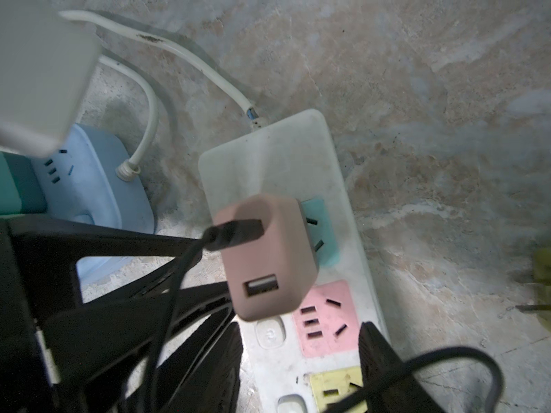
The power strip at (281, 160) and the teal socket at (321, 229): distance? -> 41 millimeters
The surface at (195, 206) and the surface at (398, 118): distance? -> 145 millimeters
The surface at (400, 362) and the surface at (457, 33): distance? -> 167 millimeters
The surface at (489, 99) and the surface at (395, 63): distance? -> 57 millimeters
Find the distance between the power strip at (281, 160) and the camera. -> About 127 millimeters from the camera.
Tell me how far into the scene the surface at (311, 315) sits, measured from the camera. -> Around 123 millimeters.
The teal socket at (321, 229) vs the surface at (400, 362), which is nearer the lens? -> Looks like the surface at (400, 362).
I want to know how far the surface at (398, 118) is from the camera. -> Somewhere near 137 millimeters.
